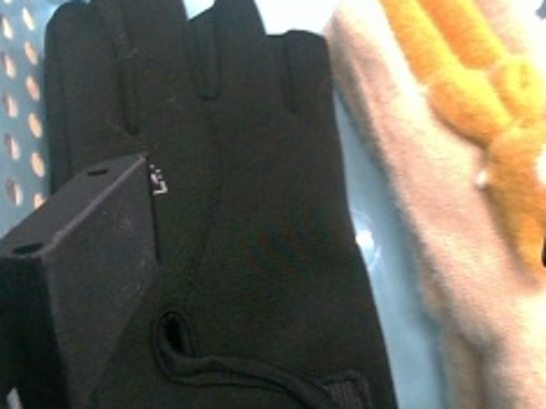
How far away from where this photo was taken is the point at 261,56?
17.0cm

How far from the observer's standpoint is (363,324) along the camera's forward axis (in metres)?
0.145

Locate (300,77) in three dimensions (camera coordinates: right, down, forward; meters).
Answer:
(0.010, -0.043, 0.171)

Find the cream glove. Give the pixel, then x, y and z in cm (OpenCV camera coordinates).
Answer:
(479, 268), at (5.8, 1.8, 13.7)

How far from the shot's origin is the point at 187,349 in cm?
14.0

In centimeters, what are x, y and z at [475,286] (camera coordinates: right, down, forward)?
(5.7, 2.3, 13.7)

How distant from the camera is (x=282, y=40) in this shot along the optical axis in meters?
0.182

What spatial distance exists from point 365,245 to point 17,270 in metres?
0.128

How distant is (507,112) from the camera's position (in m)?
0.146

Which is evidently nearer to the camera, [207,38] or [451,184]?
[451,184]

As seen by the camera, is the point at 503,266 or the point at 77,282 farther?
the point at 503,266

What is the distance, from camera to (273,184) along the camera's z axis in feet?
0.509

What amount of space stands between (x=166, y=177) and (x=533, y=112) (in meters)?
0.112

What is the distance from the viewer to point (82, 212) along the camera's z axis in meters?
0.079

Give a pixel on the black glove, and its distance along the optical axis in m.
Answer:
(212,207), 0.152 m

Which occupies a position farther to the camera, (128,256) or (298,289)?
(298,289)

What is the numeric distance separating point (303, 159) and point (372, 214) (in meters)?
0.039

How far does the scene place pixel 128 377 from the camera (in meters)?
0.139

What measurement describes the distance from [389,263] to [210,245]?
6.6 cm
